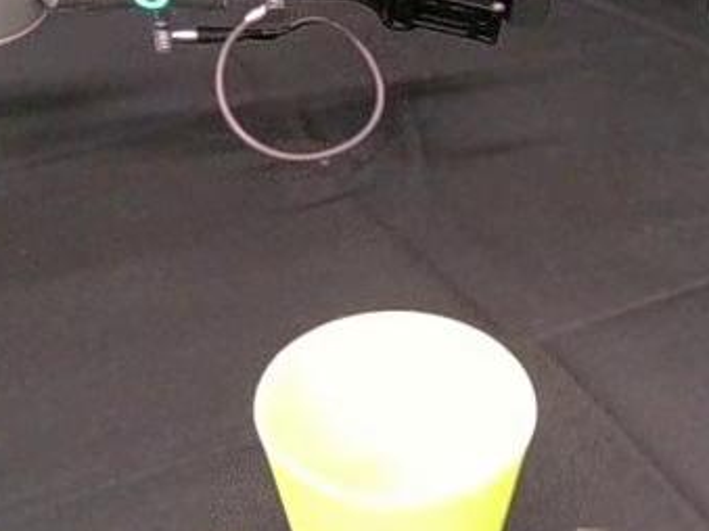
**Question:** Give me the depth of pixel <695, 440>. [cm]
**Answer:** Somewhere near 28.3 cm.

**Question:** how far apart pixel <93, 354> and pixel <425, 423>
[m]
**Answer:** It comes to 0.171 m.

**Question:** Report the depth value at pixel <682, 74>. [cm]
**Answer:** Roughly 55.4 cm.

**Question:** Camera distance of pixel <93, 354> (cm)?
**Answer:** It's about 33.3 cm away.

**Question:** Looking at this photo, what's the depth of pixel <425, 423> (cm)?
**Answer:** The depth is 21.7 cm.

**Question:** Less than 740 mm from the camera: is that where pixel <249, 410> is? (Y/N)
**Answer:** Y

